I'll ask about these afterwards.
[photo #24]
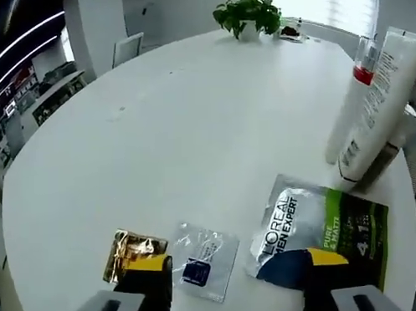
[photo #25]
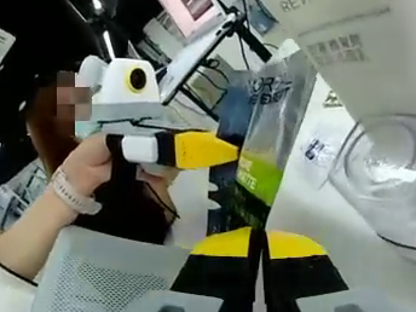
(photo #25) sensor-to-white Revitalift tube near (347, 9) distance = 5.0 centimeters
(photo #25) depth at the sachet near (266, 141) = 14.5 centimeters
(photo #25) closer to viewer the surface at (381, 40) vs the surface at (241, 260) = The surface at (381, 40)
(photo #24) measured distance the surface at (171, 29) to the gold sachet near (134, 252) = 312.0 centimeters
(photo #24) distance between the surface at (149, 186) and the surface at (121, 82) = 50.7 centimeters
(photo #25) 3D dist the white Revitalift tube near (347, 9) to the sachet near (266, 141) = 9.9 centimeters
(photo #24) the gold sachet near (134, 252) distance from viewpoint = 15.0 centimeters
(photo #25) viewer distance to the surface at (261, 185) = 13.9 centimeters
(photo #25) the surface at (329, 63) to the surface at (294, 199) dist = 18.8 centimeters
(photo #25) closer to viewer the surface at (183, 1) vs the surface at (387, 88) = The surface at (387, 88)
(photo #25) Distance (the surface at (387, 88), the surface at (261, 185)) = 8.9 centimeters
